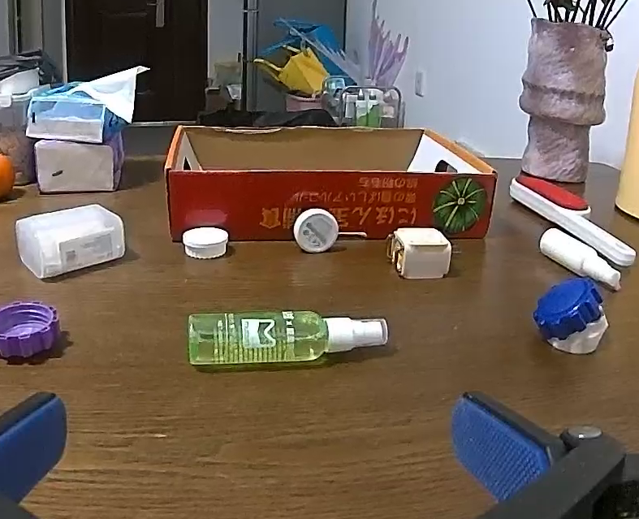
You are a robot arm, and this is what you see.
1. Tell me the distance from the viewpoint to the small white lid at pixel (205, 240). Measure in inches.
21.2 inches
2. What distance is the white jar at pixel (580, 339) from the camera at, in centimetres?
41.3 centimetres
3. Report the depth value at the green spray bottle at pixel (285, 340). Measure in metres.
0.380 metres
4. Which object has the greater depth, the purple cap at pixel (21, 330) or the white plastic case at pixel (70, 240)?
The white plastic case
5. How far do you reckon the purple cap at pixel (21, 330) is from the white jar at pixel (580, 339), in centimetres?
40.1 centimetres
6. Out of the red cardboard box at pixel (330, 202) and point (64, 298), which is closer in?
Point (64, 298)
